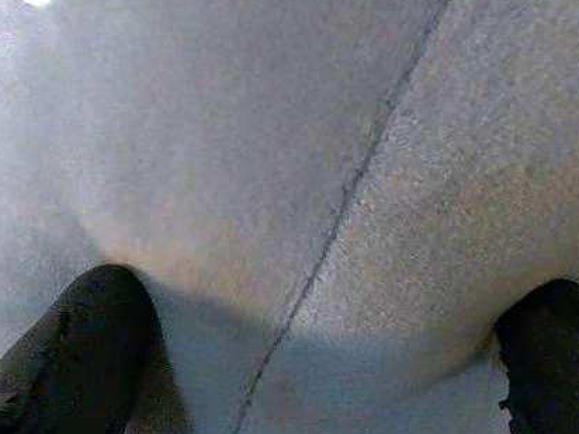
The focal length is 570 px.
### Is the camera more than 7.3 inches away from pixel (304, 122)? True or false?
False

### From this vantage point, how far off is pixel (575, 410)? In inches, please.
2.9 inches

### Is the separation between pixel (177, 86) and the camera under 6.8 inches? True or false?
True

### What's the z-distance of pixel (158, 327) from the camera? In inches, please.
3.5 inches

